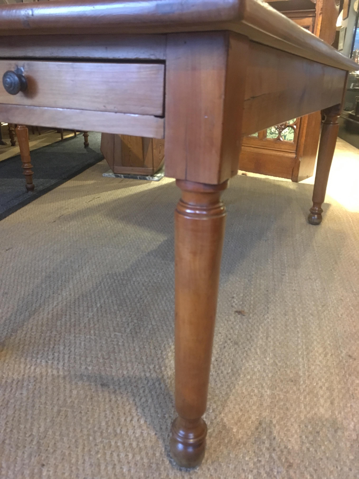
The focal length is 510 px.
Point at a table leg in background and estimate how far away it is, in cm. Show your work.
Pixel: (324, 161)
Endpoints: (313, 224), (334, 105)
Span in the image = √((334 - 313)² + (224 - 105)²) = 121 px
True span ≈ 52.1 cm
Distance from the camera = focal length · true span / span in the image = 510 · 52.1 / 121 = 219.6 cm
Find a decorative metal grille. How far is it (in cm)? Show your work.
Pixel: (279, 131)
Endpoints: (251, 136), (297, 126)
Span in the image = √((297 - 251)² + (136 - 126)²) = 47 px
True span ≈ 27.9 cm
Distance from the camera = focal length · true span / span in the image = 510 · 27.9 / 47 = 302.7 cm
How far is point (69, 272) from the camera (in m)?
1.864
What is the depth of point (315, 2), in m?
2.636
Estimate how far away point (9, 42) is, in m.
1.202
